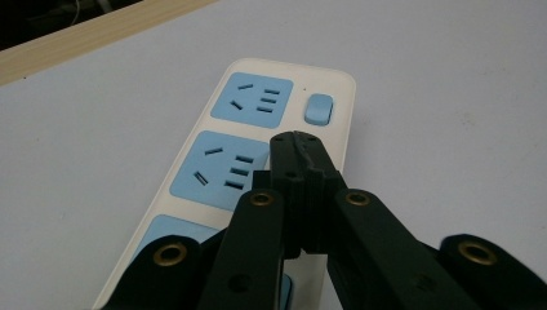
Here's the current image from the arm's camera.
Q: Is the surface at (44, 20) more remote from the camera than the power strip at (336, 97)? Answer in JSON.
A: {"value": true}
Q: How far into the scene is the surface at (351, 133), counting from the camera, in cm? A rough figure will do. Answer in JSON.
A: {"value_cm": 16}
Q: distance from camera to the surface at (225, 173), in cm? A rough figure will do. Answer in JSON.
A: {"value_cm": 12}
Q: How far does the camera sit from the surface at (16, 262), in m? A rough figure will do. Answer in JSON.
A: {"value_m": 0.13}
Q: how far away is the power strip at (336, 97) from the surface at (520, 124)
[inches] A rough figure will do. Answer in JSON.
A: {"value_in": 5}
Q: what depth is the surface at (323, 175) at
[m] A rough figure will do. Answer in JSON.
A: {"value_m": 0.08}
